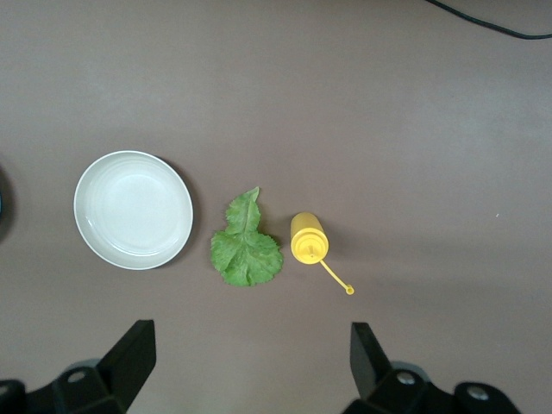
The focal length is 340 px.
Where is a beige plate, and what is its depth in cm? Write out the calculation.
Pixel: (134, 210)
Edge pixels: (73, 210), (193, 210)
Apparent size = 193 - 73 = 120 px
Actual size ~ 20.0 cm
Depth = focal length * actual size / apparent size = 340 * 20.0 / 120 = 56.7 cm
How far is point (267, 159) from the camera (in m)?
0.547
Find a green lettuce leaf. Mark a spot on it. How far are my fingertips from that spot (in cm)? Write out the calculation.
Where the fingertips would meet: at (256, 329), depth ~ 16.4 cm
Green lettuce leaf: at (246, 246), depth ~ 55.6 cm
Ahead = object depth - fingertip depth = 55.6 - 16.4 = 39.2 cm
Right of the fingertips ~ -4.2 cm
Down from the fingertips ~ 0.3 cm
Straight-line distance = sqrt(ahead**2 + right**2 + down**2) = sqrt(39.2**2 + (-4.2)**2 + 0.3**2) = 39.4 cm
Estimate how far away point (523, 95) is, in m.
0.516
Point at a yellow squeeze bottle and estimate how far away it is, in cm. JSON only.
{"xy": [308, 239], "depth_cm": 41.4}
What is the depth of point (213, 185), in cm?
55.7
